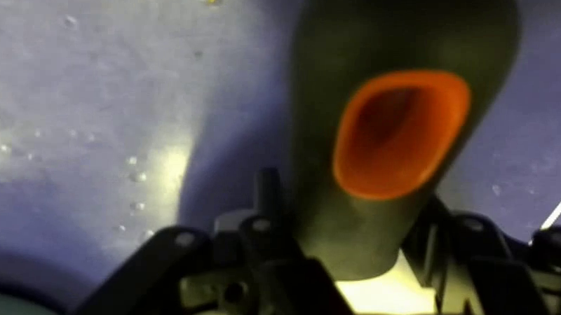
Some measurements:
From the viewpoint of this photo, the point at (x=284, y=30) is 178mm away.
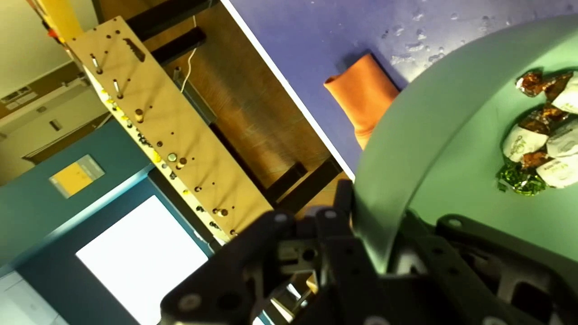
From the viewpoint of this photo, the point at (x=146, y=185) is 4199mm away.
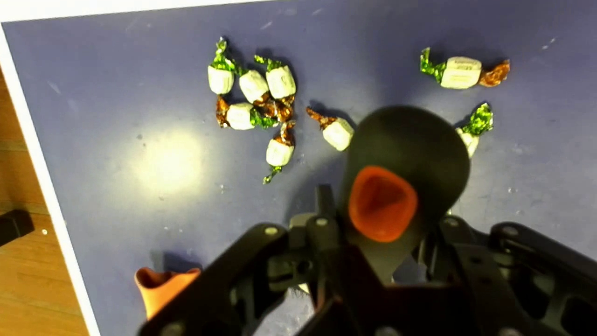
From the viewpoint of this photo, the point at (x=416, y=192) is 115mm away.
